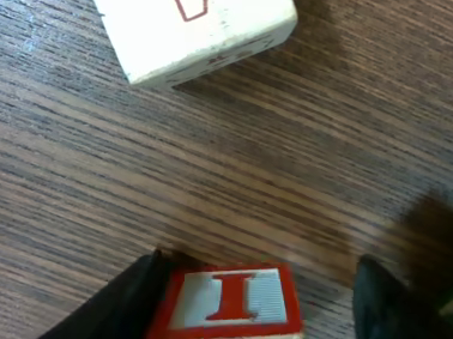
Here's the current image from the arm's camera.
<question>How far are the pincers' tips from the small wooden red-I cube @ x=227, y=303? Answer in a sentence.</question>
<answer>The small wooden red-I cube @ x=227, y=303 sits 1.4 cm from the gripper's fingertips.</answer>
